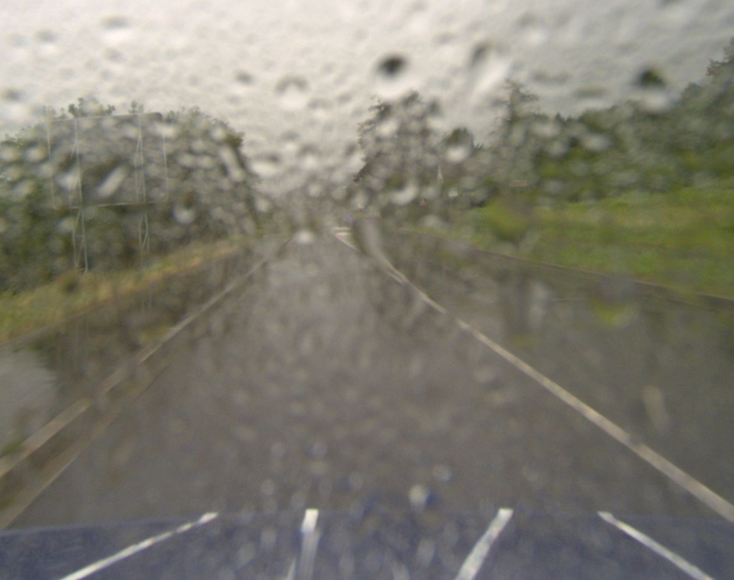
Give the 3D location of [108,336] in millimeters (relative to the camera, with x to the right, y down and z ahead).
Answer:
(-3584, 619, 7625)

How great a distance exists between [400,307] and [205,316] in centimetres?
313

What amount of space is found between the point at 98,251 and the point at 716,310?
37254 mm

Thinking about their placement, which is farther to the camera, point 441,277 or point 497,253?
point 497,253

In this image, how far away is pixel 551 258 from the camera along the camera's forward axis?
15393 mm

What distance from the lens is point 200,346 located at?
7512 millimetres

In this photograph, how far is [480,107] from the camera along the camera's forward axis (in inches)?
1318

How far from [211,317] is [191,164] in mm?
49481

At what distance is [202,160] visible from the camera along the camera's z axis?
182ft

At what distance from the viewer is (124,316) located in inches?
364

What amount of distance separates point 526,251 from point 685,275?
6.63m

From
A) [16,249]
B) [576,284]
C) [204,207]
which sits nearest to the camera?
[576,284]

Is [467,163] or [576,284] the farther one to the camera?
[467,163]

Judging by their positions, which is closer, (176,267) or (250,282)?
(250,282)

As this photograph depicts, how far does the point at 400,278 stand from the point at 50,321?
7528mm

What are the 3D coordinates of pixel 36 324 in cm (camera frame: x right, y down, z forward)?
(-486, 49, 798)

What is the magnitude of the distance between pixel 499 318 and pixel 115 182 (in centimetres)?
1308

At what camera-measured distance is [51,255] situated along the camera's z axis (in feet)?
106

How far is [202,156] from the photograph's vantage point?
5271cm

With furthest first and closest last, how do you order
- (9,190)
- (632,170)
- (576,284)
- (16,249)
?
1. (632,170)
2. (9,190)
3. (16,249)
4. (576,284)

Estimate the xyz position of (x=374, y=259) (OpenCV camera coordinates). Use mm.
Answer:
(92, -1023, 18246)

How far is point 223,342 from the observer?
7.63m

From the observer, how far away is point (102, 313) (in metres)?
10.1
